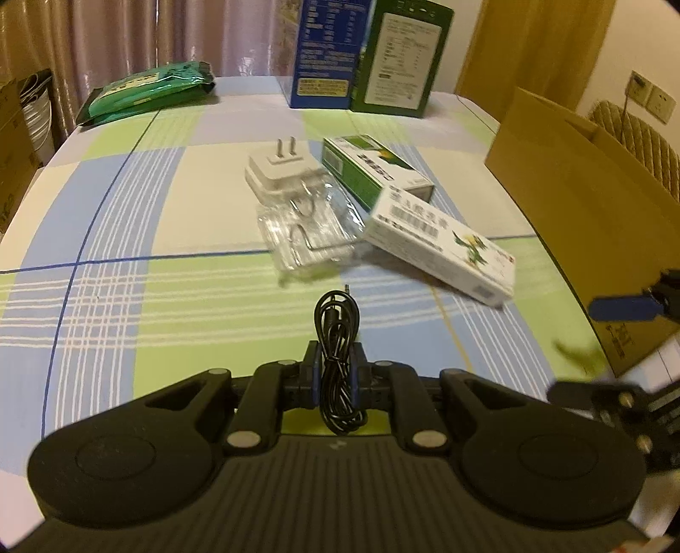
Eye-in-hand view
**For this image, determine the depth of the spot at pixel (583, 259).
A. 141 millimetres
B. 790 millimetres
C. 444 millimetres
D. 250 millimetres**
D

**what depth is the spot at pixel (539, 457) at
A. 19 millimetres
B. 12 millimetres
C. 29 millimetres
D. 46 millimetres**
D

**Find the distance between the spot at pixel (477, 99) and the camera.
A. 1069 millimetres
B. 644 millimetres**
B

**Is it the spot at pixel (485, 248) or the spot at pixel (515, 95) that's closer to the camera?
A. the spot at pixel (515, 95)
B. the spot at pixel (485, 248)**
B

**Is the spot at pixel (148, 309) more than 250 millimetres from where the picture was taken?
A. No
B. Yes**
A

**So how far away from us is the spot at pixel (187, 92) in this picture?
A. 250 millimetres
B. 380 millimetres**
B

